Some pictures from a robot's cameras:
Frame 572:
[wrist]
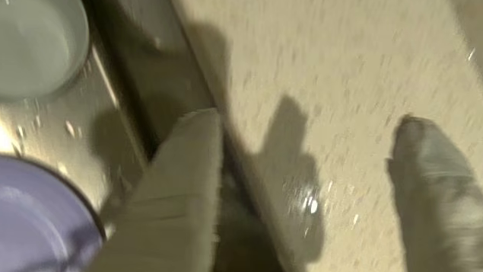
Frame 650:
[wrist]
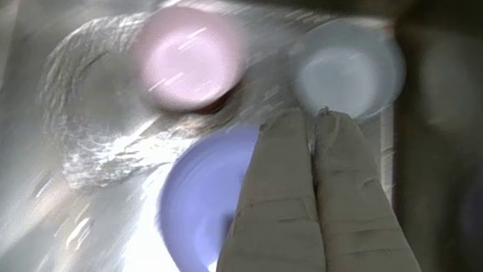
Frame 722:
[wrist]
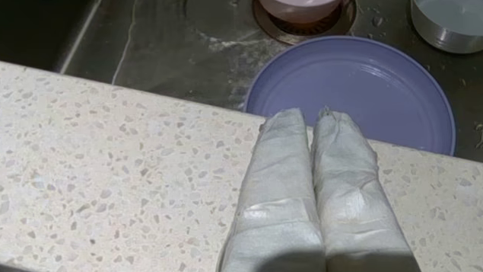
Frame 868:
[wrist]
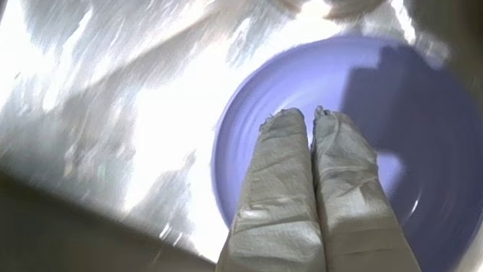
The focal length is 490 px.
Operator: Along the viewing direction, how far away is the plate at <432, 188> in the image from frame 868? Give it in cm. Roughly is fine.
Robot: 35 centimetres.
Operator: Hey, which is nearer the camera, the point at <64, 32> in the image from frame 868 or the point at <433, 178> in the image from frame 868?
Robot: The point at <433, 178> in the image from frame 868.
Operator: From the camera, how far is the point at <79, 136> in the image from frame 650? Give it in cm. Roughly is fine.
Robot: 58 centimetres.
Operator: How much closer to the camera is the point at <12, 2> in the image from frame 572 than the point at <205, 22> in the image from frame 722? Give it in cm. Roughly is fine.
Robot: 14 centimetres.
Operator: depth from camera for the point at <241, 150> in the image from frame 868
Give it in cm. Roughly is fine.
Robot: 37 centimetres.
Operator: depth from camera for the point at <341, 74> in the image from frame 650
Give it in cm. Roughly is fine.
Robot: 60 centimetres.
